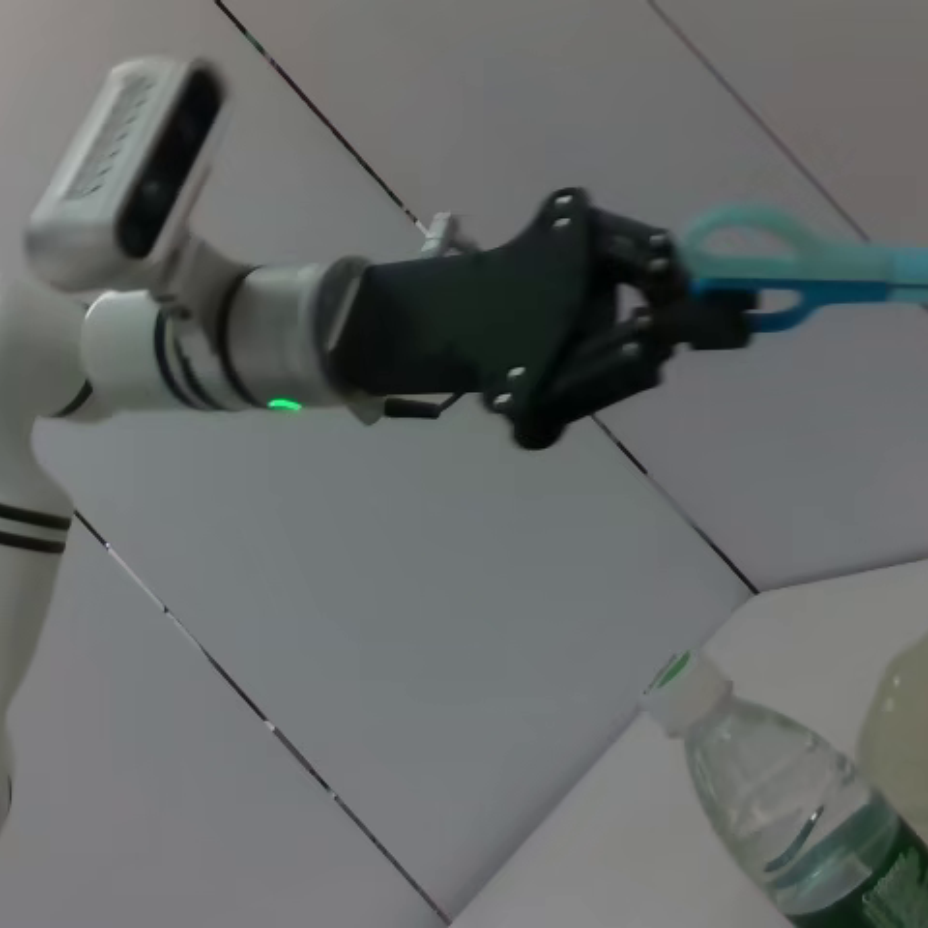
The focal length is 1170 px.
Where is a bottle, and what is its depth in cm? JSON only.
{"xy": [820, 841], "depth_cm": 43.2}
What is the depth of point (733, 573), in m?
1.078
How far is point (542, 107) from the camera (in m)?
0.833
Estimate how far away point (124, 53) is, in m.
1.016
